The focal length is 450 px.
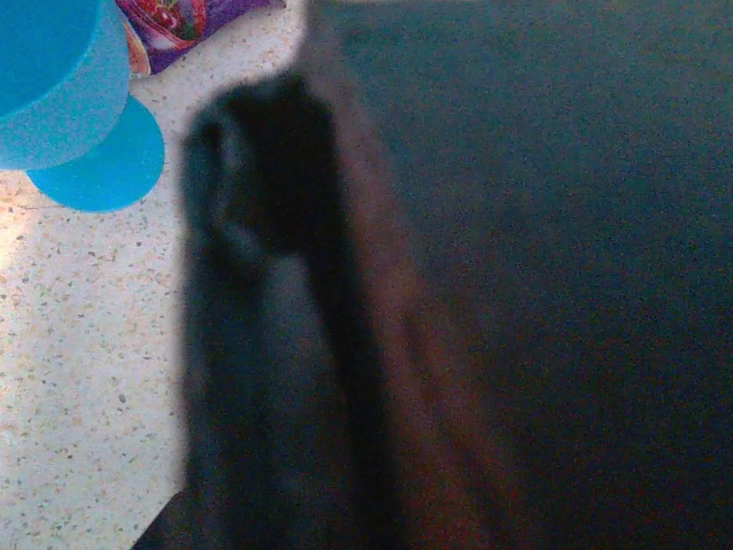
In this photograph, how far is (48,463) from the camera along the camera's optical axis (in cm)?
25.1

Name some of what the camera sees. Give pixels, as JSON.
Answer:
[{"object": "blue stemmed cup", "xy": [68, 102]}]

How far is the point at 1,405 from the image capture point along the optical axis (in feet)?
0.800

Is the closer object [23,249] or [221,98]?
[23,249]

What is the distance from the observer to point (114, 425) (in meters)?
0.261

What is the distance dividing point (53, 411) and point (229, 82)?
22.1cm

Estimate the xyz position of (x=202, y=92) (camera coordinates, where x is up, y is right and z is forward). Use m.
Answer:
(0.113, -0.101, 0.274)

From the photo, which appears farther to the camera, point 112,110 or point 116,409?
point 116,409

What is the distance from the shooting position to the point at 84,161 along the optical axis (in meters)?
0.251

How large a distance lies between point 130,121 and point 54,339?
132mm

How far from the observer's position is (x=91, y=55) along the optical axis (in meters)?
0.120

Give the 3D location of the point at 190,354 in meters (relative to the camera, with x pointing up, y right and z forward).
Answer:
(-0.049, -0.108, 0.274)

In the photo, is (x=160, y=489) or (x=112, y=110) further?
(x=160, y=489)

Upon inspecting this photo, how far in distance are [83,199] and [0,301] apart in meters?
0.071

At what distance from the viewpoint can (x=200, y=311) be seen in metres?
0.274

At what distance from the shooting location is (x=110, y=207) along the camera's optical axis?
258 millimetres

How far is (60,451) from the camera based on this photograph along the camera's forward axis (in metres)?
0.253

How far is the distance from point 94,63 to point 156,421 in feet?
0.698
